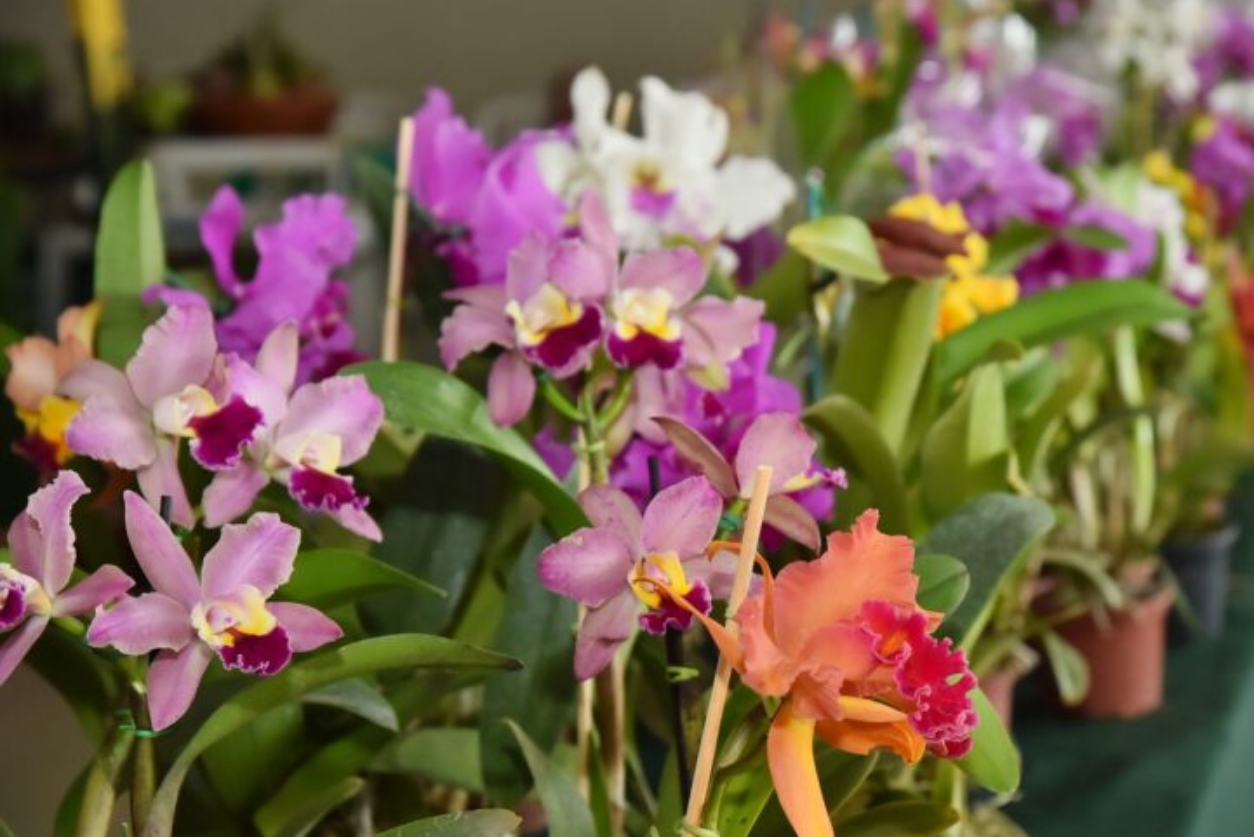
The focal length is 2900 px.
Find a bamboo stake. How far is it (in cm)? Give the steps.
Pixel: (397, 241)
Edge pixels: (388, 359), (407, 119)
Size in pixels = √((407 − 388)² + (359 − 119)²) = 241 px
Physical size ≈ 12.4 cm
Depth = focal length × physical size / size in pixels = 2900 × 12.4 / 241 = 149.2 cm
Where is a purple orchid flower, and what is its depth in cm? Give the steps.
Pixel: (209, 608)
Edge pixels: (87, 637), (320, 611)
Size in pixels = √((320 − 87)² + (637 − 611)²) = 234 px
Physical size ≈ 9.4 cm
Depth = focal length × physical size / size in pixels = 2900 × 9.4 / 234 = 116.5 cm
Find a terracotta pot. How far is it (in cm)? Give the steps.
Pixel: (1122, 658)
Edge pixels: (1105, 717), (1148, 595)
Size in pixels = √((1148 − 1105)² + (717 − 595)²) = 129 px
Physical size ≈ 9.1 cm
Depth = focal length × physical size / size in pixels = 2900 × 9.1 / 129 = 204.6 cm
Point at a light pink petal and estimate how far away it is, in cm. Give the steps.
Pixel: (159, 552)
Edge pixels: (124, 495), (192, 604)
Size in pixels = √((192 − 124)² + (604 − 495)²) = 128 px
Physical size ≈ 5.2 cm
Depth = focal length × physical size / size in pixels = 2900 × 5.2 / 128 = 117.8 cm
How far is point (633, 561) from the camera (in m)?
1.200
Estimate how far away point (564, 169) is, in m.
1.602
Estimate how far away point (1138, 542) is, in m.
2.131
